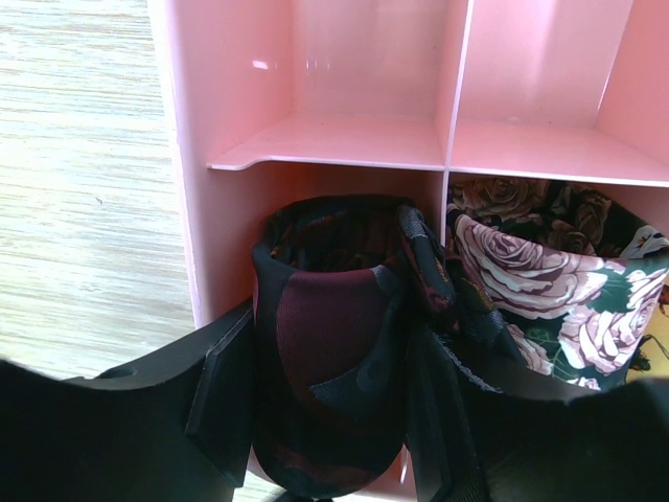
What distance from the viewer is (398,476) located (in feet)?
0.477

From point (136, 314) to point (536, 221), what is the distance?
0.213 metres

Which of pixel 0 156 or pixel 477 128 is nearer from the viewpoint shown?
pixel 477 128

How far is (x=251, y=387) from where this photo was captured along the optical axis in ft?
0.393

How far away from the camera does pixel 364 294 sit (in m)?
0.100

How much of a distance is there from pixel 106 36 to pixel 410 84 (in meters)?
0.125

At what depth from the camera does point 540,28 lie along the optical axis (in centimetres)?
14.1

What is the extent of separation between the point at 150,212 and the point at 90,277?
6.3 centimetres

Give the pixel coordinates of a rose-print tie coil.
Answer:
[544,288]

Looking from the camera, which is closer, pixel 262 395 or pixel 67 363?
pixel 262 395

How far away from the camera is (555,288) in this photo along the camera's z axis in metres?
0.094

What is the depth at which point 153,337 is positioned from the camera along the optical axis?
24.1 cm

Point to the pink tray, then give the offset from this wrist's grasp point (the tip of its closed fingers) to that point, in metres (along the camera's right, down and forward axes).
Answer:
(345,141), offset (0.005, -0.049, -0.032)

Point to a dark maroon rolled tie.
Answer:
(329, 314)

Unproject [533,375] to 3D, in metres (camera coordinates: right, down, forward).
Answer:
(0.037, 0.023, 0.076)

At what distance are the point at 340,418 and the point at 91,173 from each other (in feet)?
0.554

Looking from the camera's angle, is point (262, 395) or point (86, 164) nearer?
point (262, 395)

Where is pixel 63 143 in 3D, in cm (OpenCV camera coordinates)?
(-12.9, -5.0, 19.1)

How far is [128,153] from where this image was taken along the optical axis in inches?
7.40

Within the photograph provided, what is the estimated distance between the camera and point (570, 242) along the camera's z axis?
0.462ft
